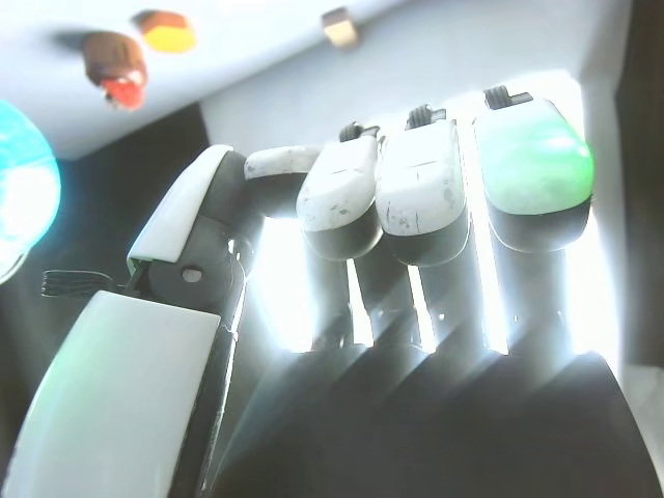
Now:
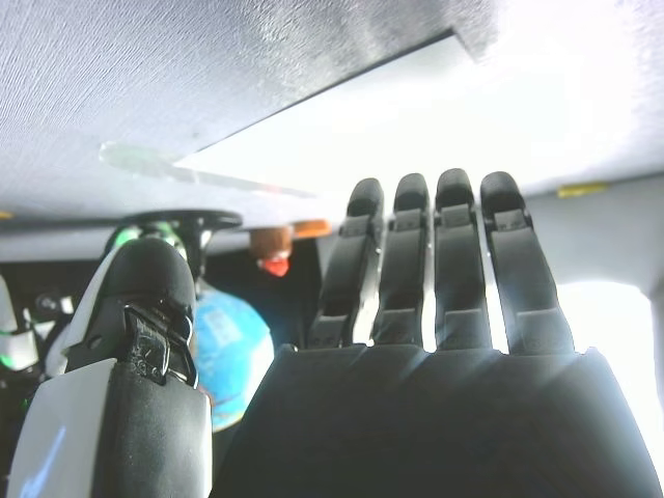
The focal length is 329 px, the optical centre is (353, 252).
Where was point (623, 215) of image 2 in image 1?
out of view
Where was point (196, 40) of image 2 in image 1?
out of view
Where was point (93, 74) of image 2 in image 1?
out of view
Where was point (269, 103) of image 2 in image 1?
out of view
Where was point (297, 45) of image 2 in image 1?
out of view
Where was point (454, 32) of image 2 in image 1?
out of view
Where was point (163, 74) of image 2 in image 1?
out of view
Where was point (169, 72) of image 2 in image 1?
out of view
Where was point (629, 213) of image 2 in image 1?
out of view
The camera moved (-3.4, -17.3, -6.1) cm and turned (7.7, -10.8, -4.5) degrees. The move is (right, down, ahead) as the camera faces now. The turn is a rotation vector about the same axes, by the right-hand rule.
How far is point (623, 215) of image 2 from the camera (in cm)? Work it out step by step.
Match in image 1: out of view, so can't triangulate
Depth ≈ 38.8 cm
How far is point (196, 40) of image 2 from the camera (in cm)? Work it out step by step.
Match in image 1: out of view, so can't triangulate
Depth ≈ 10.1 cm
